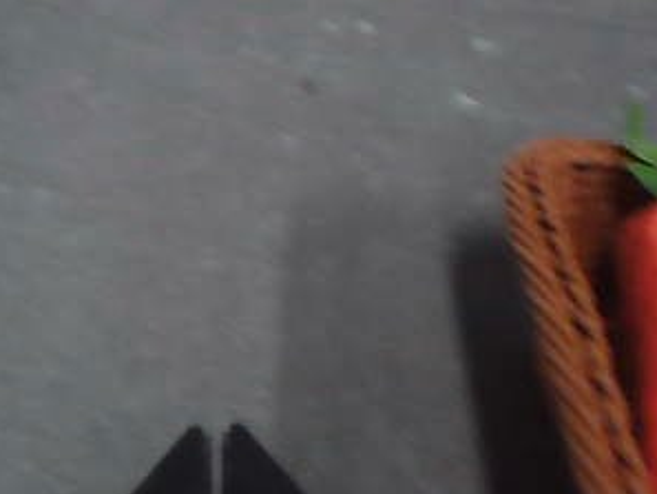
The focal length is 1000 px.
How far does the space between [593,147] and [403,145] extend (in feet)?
0.412

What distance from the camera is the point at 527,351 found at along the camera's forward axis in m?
0.355

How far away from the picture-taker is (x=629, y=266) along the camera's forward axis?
31.3 cm

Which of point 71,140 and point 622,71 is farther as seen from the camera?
point 622,71

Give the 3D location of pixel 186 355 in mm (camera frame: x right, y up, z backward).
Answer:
(-45, -35, -319)

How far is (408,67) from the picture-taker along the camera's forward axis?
1.721 feet

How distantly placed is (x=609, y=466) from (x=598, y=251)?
0.416 ft

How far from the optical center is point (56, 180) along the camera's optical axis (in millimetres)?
379

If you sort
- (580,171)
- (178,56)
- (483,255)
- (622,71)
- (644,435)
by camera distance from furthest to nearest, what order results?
(622,71), (178,56), (483,255), (580,171), (644,435)

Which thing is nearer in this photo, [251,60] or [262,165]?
[262,165]

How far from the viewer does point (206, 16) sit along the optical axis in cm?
52.8

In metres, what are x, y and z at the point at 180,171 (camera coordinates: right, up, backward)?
(-0.060, 0.031, -0.403)

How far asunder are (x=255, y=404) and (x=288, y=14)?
0.299 meters

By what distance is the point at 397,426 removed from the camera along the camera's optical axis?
0.314m

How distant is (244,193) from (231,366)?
0.326ft

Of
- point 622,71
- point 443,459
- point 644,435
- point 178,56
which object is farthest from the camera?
point 622,71

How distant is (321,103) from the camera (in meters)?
0.474

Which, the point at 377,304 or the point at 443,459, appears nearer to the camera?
the point at 443,459

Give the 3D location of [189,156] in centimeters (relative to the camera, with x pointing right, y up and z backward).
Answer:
(-5.8, 3.8, -41.4)

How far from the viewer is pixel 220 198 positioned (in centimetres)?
39.4

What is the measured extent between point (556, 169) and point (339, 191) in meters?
0.108

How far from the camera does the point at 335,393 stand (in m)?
0.320

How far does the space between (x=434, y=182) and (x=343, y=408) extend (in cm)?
14.9
